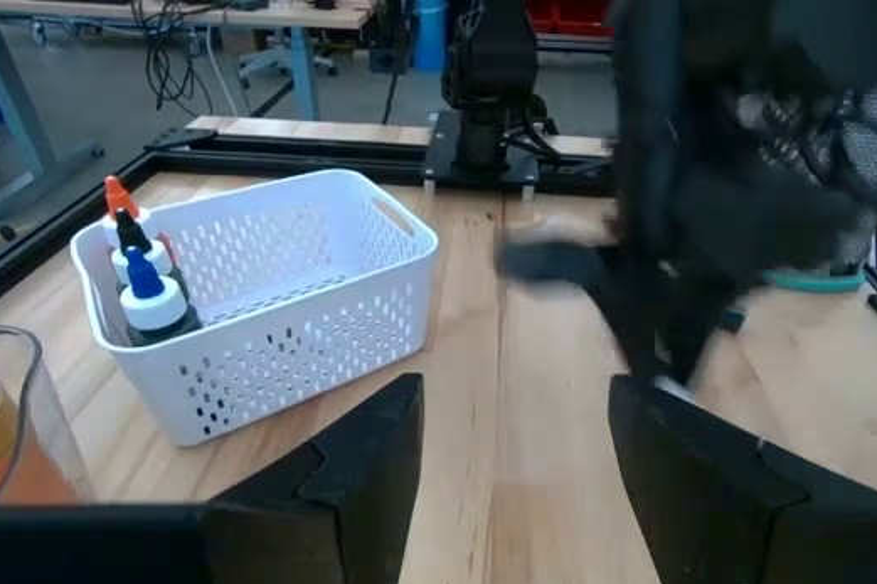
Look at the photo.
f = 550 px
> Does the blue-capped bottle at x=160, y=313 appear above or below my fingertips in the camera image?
Above
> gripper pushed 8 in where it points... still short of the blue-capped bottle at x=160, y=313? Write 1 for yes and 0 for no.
0
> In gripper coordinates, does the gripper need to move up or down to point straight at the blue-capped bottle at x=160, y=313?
Down
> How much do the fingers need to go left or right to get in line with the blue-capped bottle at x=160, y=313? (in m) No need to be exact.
Left: 0.16 m
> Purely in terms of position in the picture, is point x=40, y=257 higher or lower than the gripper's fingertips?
Higher
